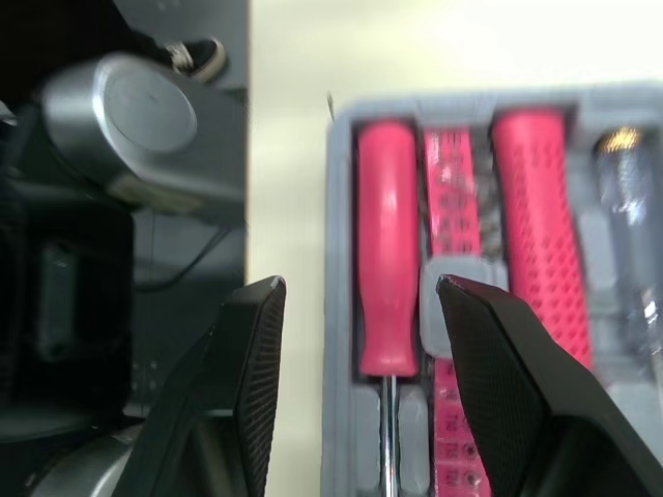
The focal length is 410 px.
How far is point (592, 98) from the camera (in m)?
0.142
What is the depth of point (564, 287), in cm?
13.2
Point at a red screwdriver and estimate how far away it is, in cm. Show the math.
Location: (387, 269)
Edges: (363, 309), (414, 309)
Apparent size = 414 - 363 = 51 px
Real size ≈ 1.8 cm
Distance from the camera = focal length × real size / apparent size = 410 × 1.8 / 51 = 14.5 cm
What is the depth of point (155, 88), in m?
0.264
